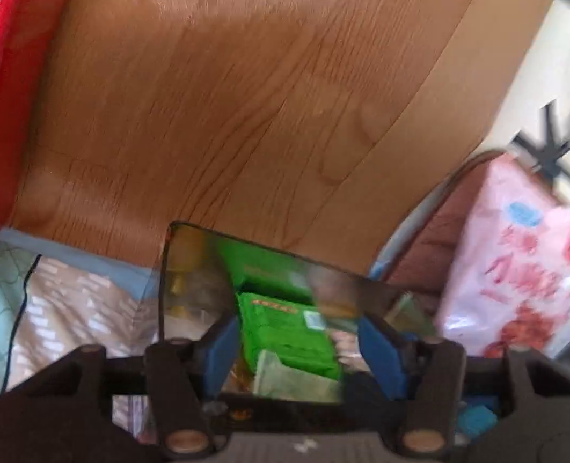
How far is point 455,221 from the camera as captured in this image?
38.9cm

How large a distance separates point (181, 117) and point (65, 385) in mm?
237

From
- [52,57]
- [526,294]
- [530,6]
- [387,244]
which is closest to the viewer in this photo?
[52,57]

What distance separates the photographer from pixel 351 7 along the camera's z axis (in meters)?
0.247

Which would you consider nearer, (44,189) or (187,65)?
(187,65)

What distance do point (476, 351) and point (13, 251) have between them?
40.7 cm

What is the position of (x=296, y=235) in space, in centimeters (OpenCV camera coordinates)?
(1.1, 0.4, 38.4)

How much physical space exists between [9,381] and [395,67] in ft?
1.086

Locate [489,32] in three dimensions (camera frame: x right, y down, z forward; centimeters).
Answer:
(16.8, -16.6, 27.1)

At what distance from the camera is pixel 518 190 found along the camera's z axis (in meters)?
0.327

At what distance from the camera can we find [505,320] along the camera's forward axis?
0.332m

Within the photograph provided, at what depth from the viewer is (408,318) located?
297 mm

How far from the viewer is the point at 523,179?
13.33 inches

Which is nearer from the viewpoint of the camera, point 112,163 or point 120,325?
point 120,325

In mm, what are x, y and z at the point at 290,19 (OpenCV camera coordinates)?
(2, -146, 248)

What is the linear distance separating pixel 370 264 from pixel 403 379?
1.122ft

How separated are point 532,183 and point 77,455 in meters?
0.429

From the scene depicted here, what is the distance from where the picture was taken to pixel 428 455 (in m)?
0.054

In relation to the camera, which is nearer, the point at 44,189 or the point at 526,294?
the point at 44,189

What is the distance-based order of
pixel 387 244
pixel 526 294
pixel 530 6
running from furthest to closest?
1. pixel 387 244
2. pixel 526 294
3. pixel 530 6

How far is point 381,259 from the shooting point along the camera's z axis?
0.427 m

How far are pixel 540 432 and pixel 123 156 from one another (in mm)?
307

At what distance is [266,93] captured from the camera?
281 millimetres
